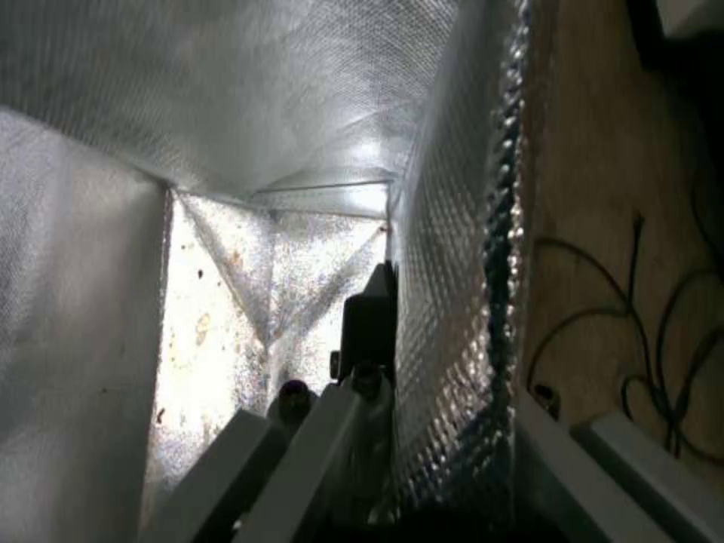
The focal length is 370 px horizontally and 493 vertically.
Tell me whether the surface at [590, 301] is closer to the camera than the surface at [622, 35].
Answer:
Yep.
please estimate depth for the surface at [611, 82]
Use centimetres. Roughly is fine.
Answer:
~75 centimeters.
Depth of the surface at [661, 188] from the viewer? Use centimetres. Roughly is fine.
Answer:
~73 centimeters.
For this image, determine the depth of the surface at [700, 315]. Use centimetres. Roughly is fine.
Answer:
~69 centimeters.
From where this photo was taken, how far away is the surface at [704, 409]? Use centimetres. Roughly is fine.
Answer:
~65 centimeters.
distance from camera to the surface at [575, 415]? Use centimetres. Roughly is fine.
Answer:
~58 centimeters.
